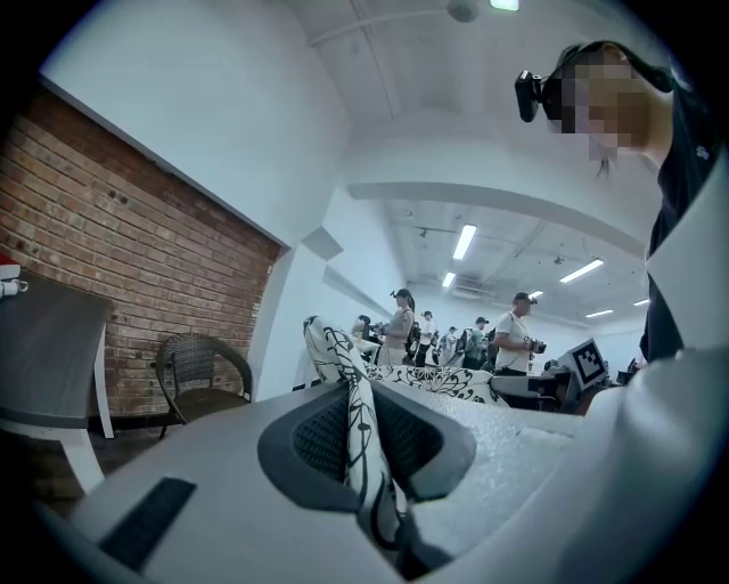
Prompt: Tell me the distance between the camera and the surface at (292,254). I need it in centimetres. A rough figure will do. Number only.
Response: 110

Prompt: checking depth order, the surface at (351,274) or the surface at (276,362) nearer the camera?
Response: surface at (276,362)

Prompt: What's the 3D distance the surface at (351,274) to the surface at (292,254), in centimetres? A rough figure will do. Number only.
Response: 72

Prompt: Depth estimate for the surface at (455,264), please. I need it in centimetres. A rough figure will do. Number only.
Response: 322

